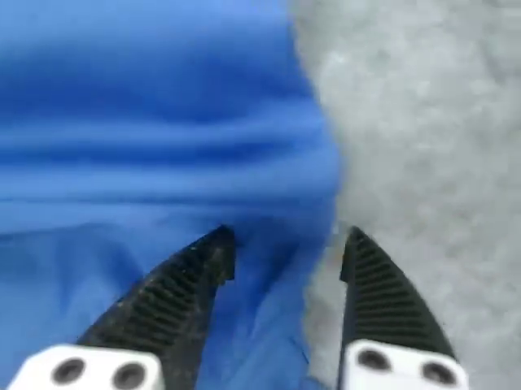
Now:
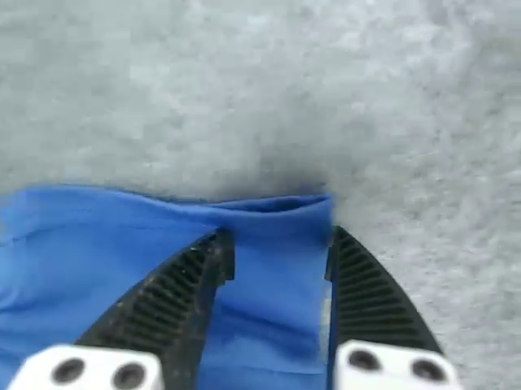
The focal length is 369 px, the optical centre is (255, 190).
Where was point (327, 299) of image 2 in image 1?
hidden
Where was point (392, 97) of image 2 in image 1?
[453, 141]
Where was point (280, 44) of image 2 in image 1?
[362, 81]
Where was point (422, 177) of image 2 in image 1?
[467, 218]
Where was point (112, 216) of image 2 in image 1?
[163, 228]
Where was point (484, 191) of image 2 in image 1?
[520, 236]
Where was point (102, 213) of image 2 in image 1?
[153, 224]
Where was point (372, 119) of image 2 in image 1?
[431, 159]
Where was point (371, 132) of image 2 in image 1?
[428, 170]
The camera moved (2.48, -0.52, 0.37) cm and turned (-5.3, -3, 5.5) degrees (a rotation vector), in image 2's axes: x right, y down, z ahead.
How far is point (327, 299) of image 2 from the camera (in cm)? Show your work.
In image 1: hidden, so can't triangulate
Depth by eye ≈ 14.7 cm
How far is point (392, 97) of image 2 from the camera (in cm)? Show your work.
In image 1: (453, 141)
Lens distortion: small
With the camera's turn undone = (453, 141) rotated by (5.3, 3, -5.5) degrees = (475, 83)
Parallax in x = 475 - 392 = 83 px
Pixels from centre = 475 - 255 = 220 px
Depth = (focal length * move right - pixels from centre * move ahead) / parallax = (369 * 2.48 - 220 * 0.37) / 83 = (915.12 - 81.4) / 83 = 833.72 / 83 = 10.0 cm
